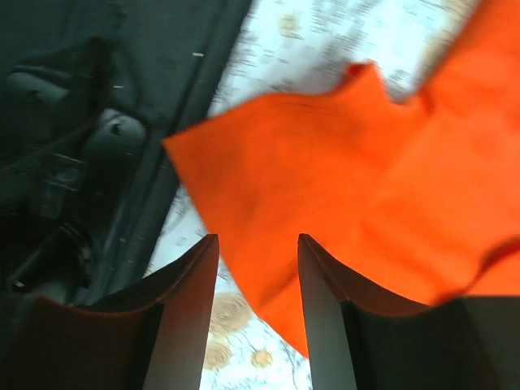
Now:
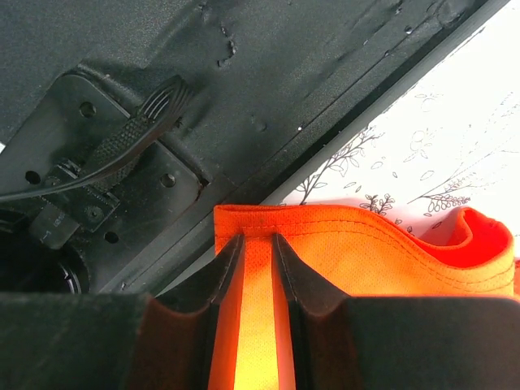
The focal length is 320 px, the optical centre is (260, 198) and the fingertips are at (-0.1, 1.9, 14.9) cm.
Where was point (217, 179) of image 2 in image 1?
[157, 119]
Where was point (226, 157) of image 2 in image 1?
[156, 98]
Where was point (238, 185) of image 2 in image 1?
[174, 117]
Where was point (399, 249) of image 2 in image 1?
[313, 111]
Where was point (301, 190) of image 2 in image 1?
[223, 101]
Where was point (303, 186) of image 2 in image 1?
[223, 98]
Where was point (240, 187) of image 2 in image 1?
[178, 118]
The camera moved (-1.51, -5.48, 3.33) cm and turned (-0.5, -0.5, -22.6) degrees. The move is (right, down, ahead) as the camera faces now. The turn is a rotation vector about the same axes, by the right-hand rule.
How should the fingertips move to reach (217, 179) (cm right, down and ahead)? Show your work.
Same point in image 1: (157, 119)
Lens distortion: small
With the camera's turn undone = (157, 119) rotated by (0.5, 0.5, 22.6) degrees = (199, 83)
Parallax in y = 83 - 179 = -96 px
Pixels from centre = 83 - 198 = -115 px
Depth = (focal length · move down - pixels from centre · move ahead) / parallax = (320 · (-5.48) - (-115) · 3.33) / (-96) = (-1753.6 - (-382.95)) / (-96) = -1370.65 / (-96) = 14.3 cm
Right of the camera = (x - centre x) · depth / focal length = (217 - 260) · 14.3 / 320 = -1.9 cm
Down from the camera = (y - centre y) · depth / focal length = (179 - 198) · 14.3 / 320 = -0.8 cm
Offset = (right, down, depth) - fingertips = (-1.9, -0.8, 14.3) - (-0.1, 1.9, 14.9) = (-1.8, -2.7, -0.6) cm
If I closed now, would that point be between the fingertips? no
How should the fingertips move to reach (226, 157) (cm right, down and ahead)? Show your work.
Same point in image 1: (156, 98)
Lens distortion: small
With the camera's turn undone = (156, 98) rotated by (0.5, 0.5, 22.6) degrees = (206, 63)
Parallax in y = 63 - 157 = -94 px
Pixels from centre = 63 - 198 = -135 px
Depth = (focal length · move down - pixels from centre · move ahead) / parallax = (320 · (-5.48) - (-135) · 3.33) / (-94) = (-1753.6 - (-449.55)) / (-94) = -1304.05 / (-94) = 13.9 cm
Right of the camera = (x - centre x) · depth / focal length = (226 - 260) · 13.9 / 320 = -1.5 cm
Down from the camera = (y - centre y) · depth / focal length = (157 - 198) · 13.9 / 320 = -1.8 cm
Offset = (right, down, depth) - fingertips = (-1.5, -1.8, 13.9) - (-0.1, 1.9, 14.9) = (-1.4, -3.7, -1.0) cm
If I closed now, would that point be between the fingertips? no
